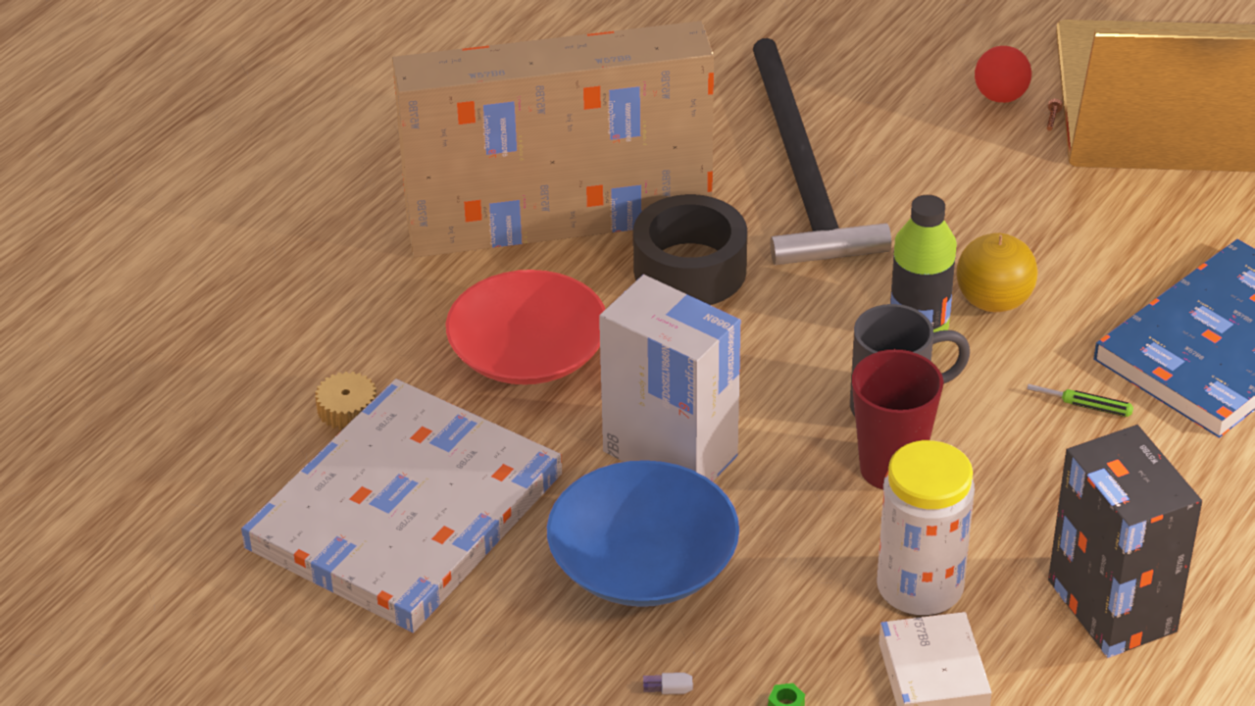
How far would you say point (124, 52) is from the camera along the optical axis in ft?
9.05

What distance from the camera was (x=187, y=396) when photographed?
237.9cm

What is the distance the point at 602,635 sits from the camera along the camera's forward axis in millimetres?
2166

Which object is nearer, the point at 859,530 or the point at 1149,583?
the point at 1149,583

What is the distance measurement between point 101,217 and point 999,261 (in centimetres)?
85.5

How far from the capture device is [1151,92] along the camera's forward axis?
2483mm

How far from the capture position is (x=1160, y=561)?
2085 mm

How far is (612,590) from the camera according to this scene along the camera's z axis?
2.20m

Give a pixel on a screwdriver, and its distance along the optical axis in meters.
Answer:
[1088, 400], 2.343 meters

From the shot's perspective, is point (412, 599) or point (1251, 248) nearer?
point (412, 599)

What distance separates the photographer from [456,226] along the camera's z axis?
98.27 inches

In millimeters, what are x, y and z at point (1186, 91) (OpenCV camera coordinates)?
(518, -242, 2479)

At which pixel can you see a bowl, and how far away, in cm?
(526, 326), 243.6 cm

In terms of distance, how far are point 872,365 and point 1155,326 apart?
30.4 centimetres

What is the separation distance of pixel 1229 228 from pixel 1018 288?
10.11 inches

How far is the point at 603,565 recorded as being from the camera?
2.22 meters

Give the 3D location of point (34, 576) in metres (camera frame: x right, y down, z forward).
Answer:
(-0.493, 0.185, 2.223)

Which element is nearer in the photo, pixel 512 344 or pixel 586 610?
pixel 586 610

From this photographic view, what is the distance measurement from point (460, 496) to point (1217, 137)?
82.7 centimetres
